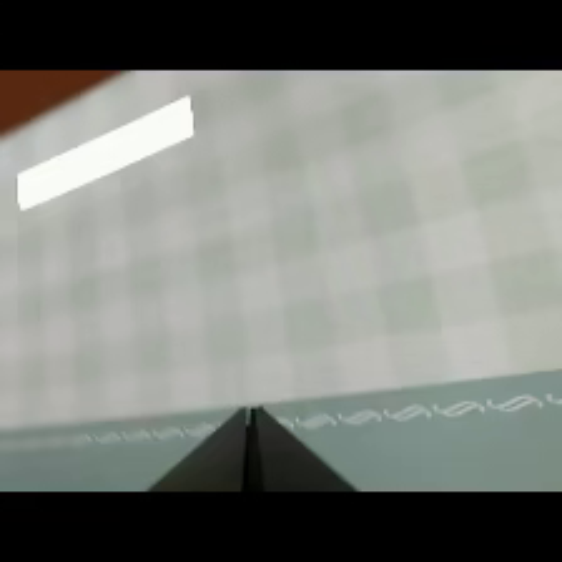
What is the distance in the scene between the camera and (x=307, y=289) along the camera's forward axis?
45.5 cm

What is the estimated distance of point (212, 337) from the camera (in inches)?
19.45

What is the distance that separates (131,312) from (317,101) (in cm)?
24.9

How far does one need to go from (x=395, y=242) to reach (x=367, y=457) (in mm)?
159

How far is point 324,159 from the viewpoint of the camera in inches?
18.11

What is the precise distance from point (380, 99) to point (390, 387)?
21.9cm

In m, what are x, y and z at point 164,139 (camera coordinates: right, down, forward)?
(-0.075, -0.163, 0.542)

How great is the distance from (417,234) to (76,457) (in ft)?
1.24

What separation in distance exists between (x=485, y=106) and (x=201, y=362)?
0.959ft

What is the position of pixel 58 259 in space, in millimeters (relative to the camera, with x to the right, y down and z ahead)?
(-192, -55, 596)

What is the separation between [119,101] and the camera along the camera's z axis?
57.4cm

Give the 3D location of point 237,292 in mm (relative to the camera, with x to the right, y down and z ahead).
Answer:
(-6, -17, 487)

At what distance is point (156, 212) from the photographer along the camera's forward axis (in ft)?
1.77

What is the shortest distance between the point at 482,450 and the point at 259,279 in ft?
0.69

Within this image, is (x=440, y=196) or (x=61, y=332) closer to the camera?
(x=440, y=196)

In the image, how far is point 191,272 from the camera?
51.3 centimetres

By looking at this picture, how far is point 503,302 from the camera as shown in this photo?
385 millimetres

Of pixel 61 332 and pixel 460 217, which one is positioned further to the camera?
pixel 61 332

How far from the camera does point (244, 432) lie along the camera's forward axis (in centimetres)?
17.1

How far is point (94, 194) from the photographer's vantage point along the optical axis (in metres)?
0.58
